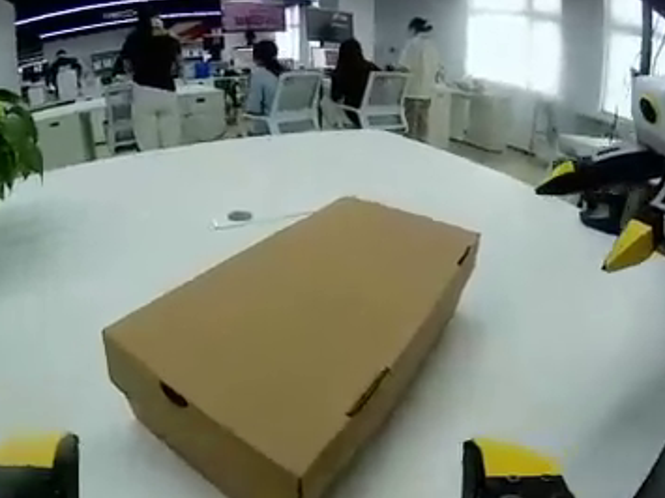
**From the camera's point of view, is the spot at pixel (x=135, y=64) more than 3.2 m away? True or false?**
False

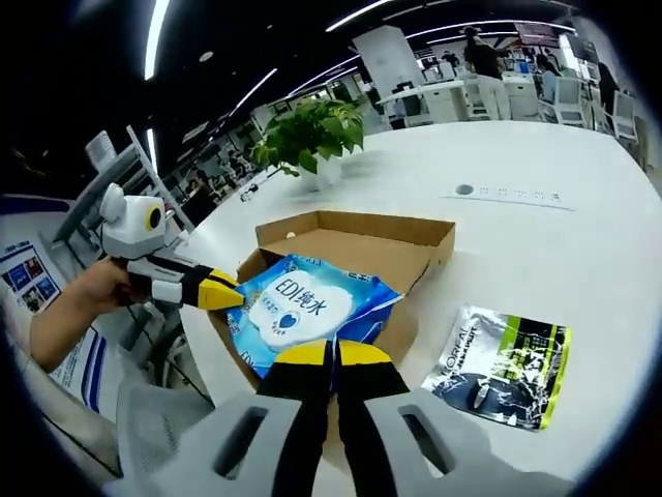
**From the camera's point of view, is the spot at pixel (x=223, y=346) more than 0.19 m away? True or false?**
True

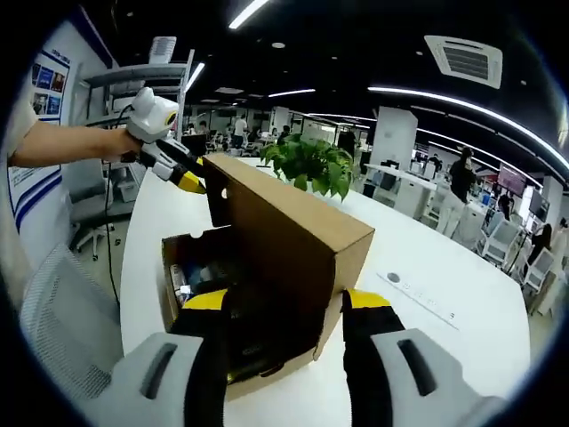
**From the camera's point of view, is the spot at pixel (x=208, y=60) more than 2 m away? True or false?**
True

